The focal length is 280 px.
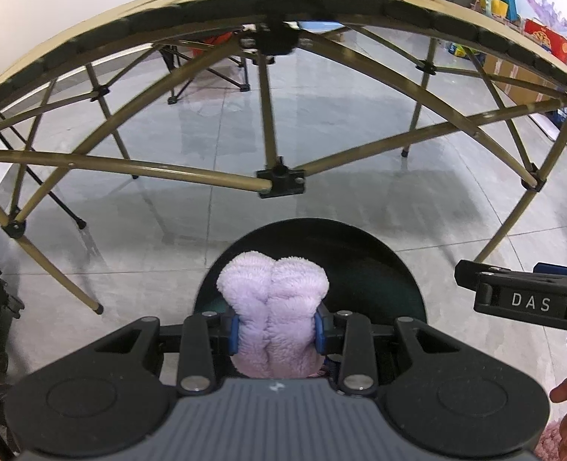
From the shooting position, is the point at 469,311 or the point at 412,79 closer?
the point at 469,311

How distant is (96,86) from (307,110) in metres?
0.681

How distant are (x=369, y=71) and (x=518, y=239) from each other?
75.2cm

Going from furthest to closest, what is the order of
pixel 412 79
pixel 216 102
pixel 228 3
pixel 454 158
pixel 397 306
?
pixel 412 79, pixel 216 102, pixel 454 158, pixel 397 306, pixel 228 3

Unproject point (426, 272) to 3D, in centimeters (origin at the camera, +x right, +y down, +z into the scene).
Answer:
(31.0, 9.1, 54.4)

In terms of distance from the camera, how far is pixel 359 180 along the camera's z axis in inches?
27.81

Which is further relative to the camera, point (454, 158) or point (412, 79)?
point (412, 79)

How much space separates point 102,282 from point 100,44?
1.930 feet

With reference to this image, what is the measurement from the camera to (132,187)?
70.9cm

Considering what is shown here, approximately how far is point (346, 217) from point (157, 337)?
1.918 ft

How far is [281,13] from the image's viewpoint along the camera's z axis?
0.320 feet

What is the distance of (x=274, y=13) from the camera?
98mm

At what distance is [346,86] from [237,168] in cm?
65.9

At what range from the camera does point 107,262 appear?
56.9 cm

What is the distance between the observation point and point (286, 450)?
0.127ft

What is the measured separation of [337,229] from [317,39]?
0.190 m

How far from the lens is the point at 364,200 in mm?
664

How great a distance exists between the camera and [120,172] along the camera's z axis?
0.721 feet

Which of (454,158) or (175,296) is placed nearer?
(175,296)

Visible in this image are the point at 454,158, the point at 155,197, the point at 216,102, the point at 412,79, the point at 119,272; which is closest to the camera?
the point at 119,272

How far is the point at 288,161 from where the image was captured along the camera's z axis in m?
0.750

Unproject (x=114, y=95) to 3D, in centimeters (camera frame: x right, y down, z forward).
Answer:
(-87.2, -70.7, 113.5)

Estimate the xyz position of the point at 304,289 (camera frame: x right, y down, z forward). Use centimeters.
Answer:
(0.9, 2.5, 11.8)
